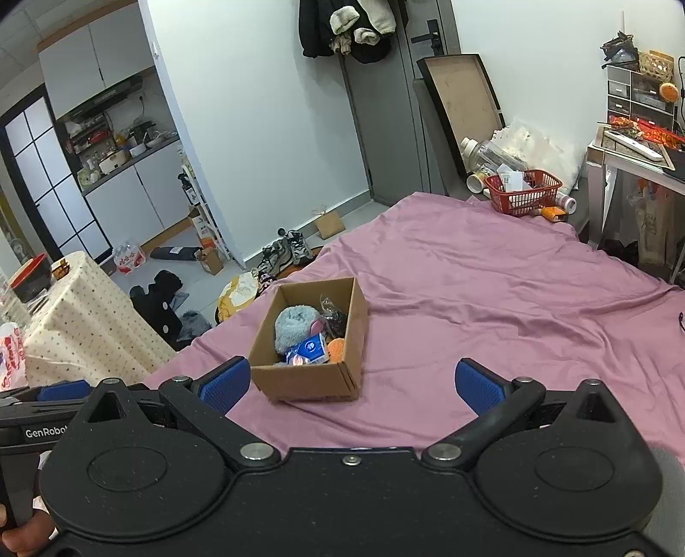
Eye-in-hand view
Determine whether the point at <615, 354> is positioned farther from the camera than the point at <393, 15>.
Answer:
no
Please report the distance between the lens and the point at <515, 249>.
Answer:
24.8 inches
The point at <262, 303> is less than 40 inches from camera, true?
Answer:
yes
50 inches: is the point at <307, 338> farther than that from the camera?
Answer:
no
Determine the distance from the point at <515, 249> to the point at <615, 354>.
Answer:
12.8 inches
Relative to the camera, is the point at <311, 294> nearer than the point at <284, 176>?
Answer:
yes
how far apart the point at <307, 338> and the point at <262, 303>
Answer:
8.8 inches
